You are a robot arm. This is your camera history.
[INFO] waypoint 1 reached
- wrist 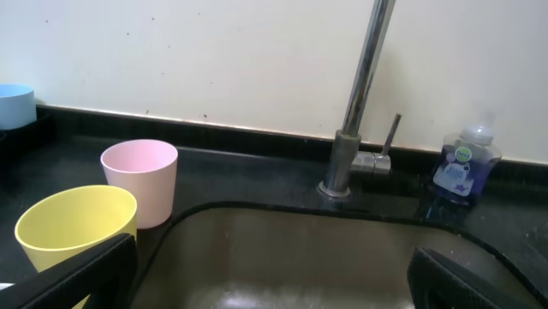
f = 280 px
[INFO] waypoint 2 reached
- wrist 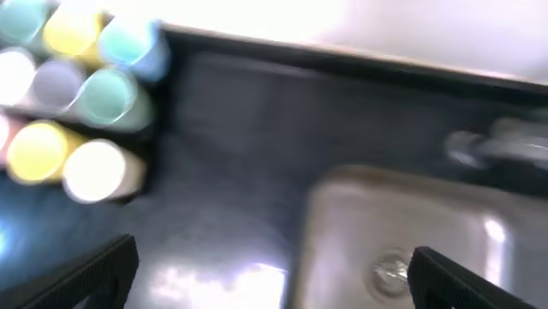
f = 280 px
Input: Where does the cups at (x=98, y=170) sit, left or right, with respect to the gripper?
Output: left
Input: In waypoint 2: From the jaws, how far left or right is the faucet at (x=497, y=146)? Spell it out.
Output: right: two hundred ninety-one millimetres
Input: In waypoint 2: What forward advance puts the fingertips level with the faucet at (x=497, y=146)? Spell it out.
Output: two hundred eighty millimetres
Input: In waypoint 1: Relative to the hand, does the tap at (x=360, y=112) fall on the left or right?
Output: right
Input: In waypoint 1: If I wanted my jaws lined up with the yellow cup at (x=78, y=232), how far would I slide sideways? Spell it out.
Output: left: one hundred eighty-four millimetres
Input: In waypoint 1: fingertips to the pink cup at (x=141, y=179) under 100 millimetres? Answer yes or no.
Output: no
